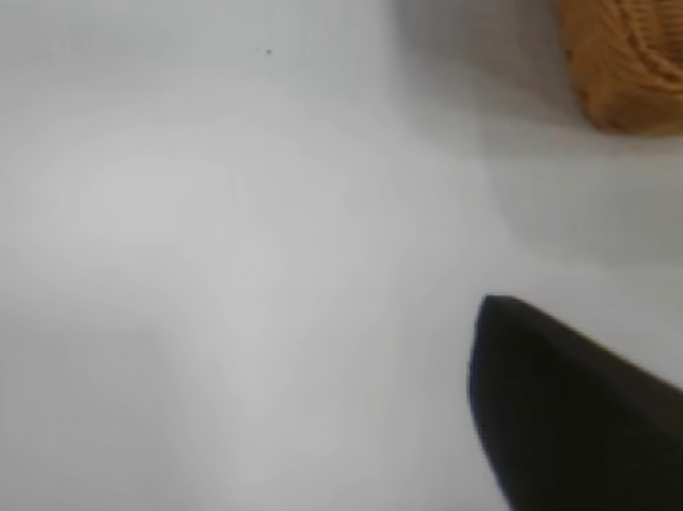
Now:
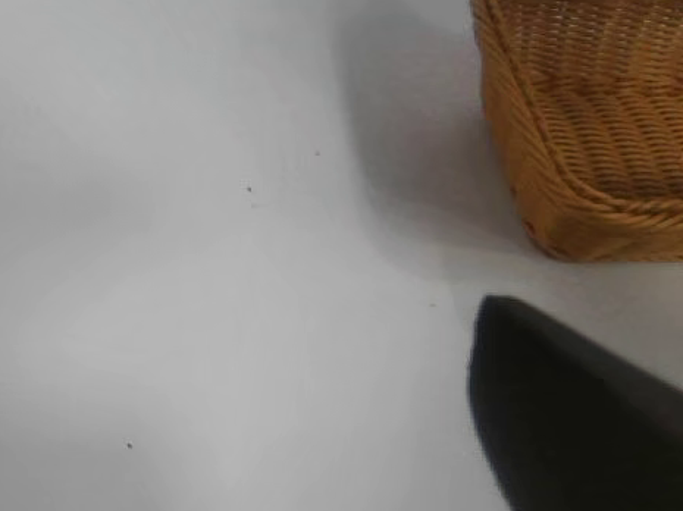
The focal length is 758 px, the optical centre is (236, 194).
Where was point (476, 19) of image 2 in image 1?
out of view
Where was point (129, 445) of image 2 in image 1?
[135, 336]
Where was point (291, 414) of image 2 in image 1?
[306, 304]
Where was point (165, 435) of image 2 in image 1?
[172, 325]
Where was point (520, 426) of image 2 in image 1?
on the gripper
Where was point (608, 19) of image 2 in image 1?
out of view
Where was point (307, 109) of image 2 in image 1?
out of view
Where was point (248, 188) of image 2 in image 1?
[265, 46]
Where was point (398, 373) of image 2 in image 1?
[423, 260]
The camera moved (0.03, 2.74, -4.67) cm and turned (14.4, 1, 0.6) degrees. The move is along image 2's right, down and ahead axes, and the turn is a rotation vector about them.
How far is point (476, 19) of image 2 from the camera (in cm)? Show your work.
In image 1: out of view, so can't triangulate
Depth by eye ≈ 45.0 cm
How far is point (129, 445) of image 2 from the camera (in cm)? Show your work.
In image 1: (135, 336)
Lens distortion: small
Without the rotation = (135, 336) rotated by (-14.4, -1, -0.6) degrees = (115, 550)
Disparity in y = 550 - 445 = 105 px
Pixels from centre = 550 - 194 = 356 px
Depth = (focal length × move down - pixels from centre × move ahead) / disparity = (758 × 2.74 - 356 × (-4.67)) / 105 = (2076.92 - (-1662.52)) / 105 = 3739.44 / 105 = 35.6 cm
